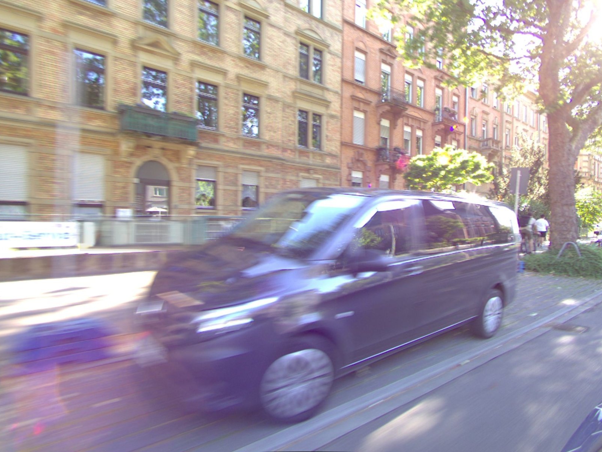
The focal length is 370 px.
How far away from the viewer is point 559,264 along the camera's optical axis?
10797 millimetres

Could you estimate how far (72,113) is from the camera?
368cm

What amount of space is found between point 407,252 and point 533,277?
25.7 feet

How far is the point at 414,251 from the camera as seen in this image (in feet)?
12.0

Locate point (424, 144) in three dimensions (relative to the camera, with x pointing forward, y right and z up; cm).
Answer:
(2758, 920, 582)

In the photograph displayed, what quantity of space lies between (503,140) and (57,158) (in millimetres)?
36716

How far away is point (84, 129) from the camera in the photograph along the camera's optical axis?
13.2 metres

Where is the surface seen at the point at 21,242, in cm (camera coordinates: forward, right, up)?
(766, -565, -31)

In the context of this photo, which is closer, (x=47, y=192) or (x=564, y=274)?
(x=564, y=274)

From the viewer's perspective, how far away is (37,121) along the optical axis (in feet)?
41.2

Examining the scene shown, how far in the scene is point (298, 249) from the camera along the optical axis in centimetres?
314

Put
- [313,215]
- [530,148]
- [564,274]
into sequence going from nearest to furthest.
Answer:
[313,215] → [564,274] → [530,148]

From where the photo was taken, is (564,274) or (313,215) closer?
(313,215)

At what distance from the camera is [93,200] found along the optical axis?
13945 millimetres

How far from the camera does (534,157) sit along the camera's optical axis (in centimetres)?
2860

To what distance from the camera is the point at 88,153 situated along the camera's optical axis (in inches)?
540

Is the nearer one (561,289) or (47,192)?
(561,289)

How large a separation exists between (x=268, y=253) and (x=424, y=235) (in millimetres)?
1779

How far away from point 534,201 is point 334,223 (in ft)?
88.9

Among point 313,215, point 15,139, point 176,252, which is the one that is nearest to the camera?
point 176,252

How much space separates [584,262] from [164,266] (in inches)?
467

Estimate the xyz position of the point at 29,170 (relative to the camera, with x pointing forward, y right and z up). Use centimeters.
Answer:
(1248, -895, 176)

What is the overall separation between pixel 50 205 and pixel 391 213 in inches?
511
